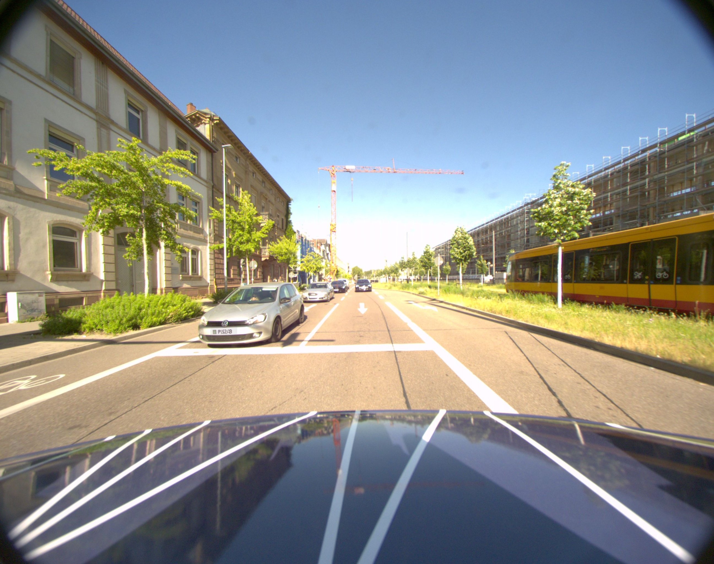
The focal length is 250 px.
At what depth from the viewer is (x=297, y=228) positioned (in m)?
41.3

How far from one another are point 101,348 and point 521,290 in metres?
20.2

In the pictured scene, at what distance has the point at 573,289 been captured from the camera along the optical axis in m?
12.3

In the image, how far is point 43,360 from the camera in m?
5.28

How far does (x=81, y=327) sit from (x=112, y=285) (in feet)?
21.3

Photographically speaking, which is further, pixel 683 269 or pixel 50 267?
pixel 50 267

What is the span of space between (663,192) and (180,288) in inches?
2627

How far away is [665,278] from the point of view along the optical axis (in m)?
8.60

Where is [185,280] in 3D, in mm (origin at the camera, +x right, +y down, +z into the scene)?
(-11958, -271, 17302)

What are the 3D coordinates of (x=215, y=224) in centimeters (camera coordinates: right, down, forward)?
(-1181, -495, 2075)

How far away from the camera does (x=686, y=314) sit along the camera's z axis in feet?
26.1

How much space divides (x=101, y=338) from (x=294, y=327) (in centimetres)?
547

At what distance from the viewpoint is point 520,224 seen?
211 ft

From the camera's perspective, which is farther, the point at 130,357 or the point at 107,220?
the point at 107,220

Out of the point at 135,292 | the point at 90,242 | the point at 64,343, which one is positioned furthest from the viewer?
the point at 135,292

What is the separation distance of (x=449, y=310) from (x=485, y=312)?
73.6 inches

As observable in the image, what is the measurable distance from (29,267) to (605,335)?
713 inches

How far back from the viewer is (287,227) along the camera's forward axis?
4064 centimetres

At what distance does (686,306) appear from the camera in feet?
26.0

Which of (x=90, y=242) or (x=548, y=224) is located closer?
(x=548, y=224)

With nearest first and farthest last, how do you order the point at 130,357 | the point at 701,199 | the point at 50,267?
the point at 130,357
the point at 50,267
the point at 701,199

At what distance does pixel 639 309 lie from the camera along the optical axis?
9.28 meters

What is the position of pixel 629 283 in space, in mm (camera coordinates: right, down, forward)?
(10297, -60, 9536)
